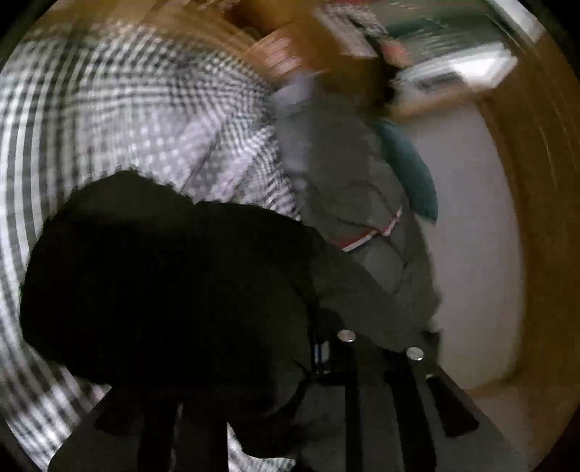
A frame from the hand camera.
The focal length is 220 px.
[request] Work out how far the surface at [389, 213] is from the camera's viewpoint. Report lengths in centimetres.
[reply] approx. 49.1 centimetres
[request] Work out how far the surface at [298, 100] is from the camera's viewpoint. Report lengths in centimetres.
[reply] approx. 35.2 centimetres
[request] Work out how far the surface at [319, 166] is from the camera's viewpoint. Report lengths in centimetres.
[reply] approx. 37.7 centimetres
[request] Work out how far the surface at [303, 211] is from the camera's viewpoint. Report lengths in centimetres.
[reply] approx. 38.7 centimetres
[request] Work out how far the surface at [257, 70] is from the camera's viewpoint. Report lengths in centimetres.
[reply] approx. 32.3 centimetres
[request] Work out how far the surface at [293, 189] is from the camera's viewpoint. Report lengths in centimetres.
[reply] approx. 38.0 centimetres
